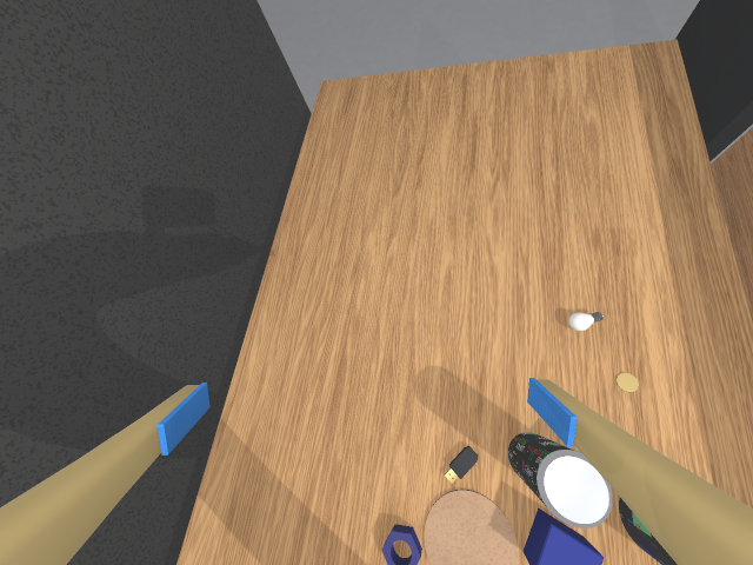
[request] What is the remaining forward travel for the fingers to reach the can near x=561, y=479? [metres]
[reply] 0.106
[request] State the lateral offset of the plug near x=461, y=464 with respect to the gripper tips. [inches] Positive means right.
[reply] 4.4
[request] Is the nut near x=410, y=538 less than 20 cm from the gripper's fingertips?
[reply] No.
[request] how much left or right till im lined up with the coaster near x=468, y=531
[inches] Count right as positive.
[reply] 4.4
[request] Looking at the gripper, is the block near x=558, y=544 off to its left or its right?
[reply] right
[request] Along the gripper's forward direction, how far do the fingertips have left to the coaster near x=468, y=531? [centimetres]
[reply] 18.4
